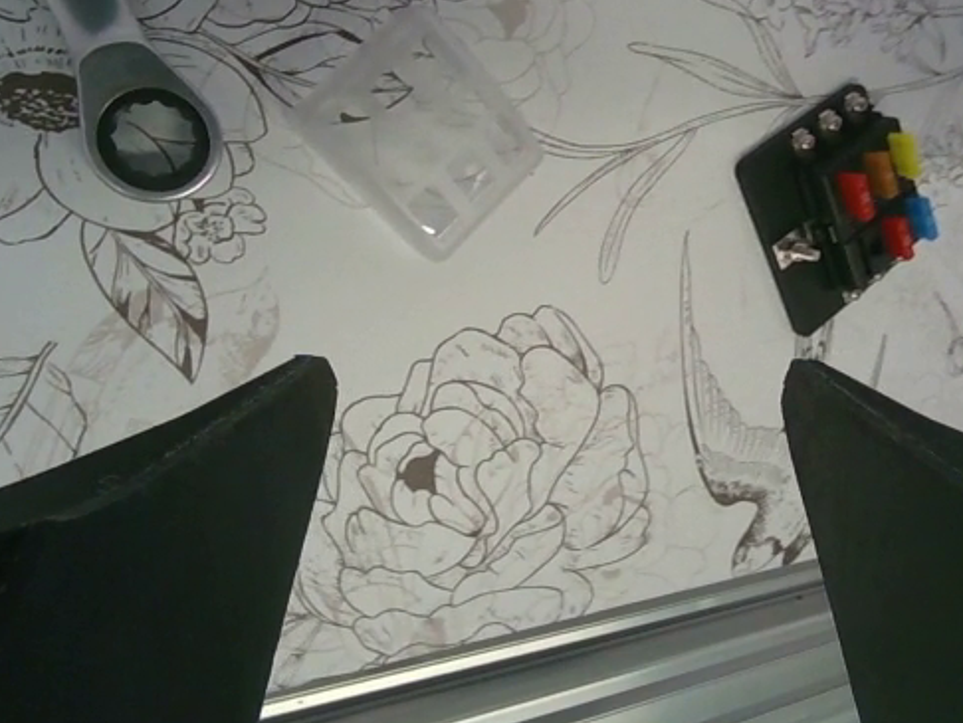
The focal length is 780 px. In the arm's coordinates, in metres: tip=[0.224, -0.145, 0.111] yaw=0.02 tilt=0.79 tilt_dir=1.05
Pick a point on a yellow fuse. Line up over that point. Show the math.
Yellow fuse: at (906, 153)
Where the gripper would land: (386, 270)
Gap right in the image ~ 0.201 m
Gap up in the image ~ 0.032 m
Image right, in the arm's axes = (cos(yaw), sin(yaw)) = (cos(0.02), sin(0.02)) = (1.000, 0.020)
Image up, in the arm's axes = (-sin(yaw), cos(yaw)) = (-0.020, 1.000)
Move = gap right * image right + gap up * image up = 0.201 * (1.000, 0.020) + 0.032 * (-0.020, 1.000) = (0.200, 0.036) m
Goal = tip + move = (0.224, -0.145) + (0.200, 0.036) = (0.424, -0.109) m
Length of the move = sqrt(0.200**2 + 0.036**2) = 0.203 m
Lined up before moving (within 0.02 m)? 0.203 >= 0.02, so no
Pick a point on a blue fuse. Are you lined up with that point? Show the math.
Blue fuse: at (918, 206)
Where the gripper would land: (386, 270)
Gap right in the image ~ 0.212 m
Gap up in the image ~ 0.010 m
Image right, in the arm's axes = (cos(yaw), sin(yaw)) = (cos(0.02), sin(0.02)) = (1.000, 0.020)
Image up, in the arm's axes = (-sin(yaw), cos(yaw)) = (-0.020, 1.000)
Move = gap right * image right + gap up * image up = 0.212 * (1.000, 0.020) + 0.010 * (-0.020, 1.000) = (0.212, 0.014) m
Goal = tip + move = (0.224, -0.145) + (0.212, 0.014) = (0.436, -0.131) m
Length of the move = sqrt(0.212**2 + 0.014**2) = 0.212 m
Lined up (within 0.02 m)? 0.212 >= 0.02, so no
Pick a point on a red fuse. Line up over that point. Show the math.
Red fuse: at (853, 183)
Where the gripper would land: (386, 270)
Gap right in the image ~ 0.172 m
Gap up in the image ~ 0.022 m
Image right, in the arm's axes = (cos(yaw), sin(yaw)) = (cos(0.02), sin(0.02)) = (1.000, 0.020)
Image up, in the arm's axes = (-sin(yaw), cos(yaw)) = (-0.020, 1.000)
Move = gap right * image right + gap up * image up = 0.172 * (1.000, 0.020) + 0.022 * (-0.020, 1.000) = (0.172, 0.025) m
Goal = tip + move = (0.224, -0.145) + (0.172, 0.025) = (0.396, -0.120) m
Length of the move = sqrt(0.172**2 + 0.025**2) = 0.174 m
Lined up before moving (within 0.02 m)? 0.174 >= 0.02, so no
